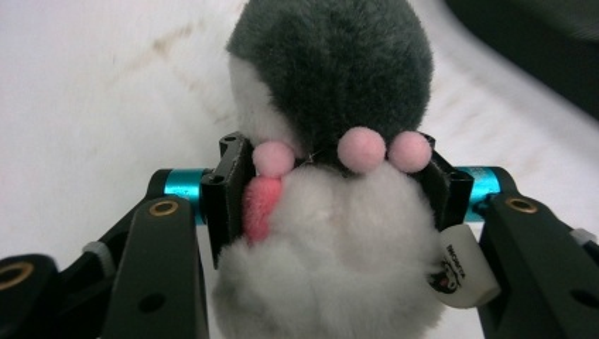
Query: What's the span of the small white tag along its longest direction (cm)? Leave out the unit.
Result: 1.9
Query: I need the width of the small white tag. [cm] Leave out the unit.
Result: 1.4
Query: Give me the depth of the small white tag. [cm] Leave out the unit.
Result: 7.2
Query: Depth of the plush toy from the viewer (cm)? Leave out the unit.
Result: 9.1
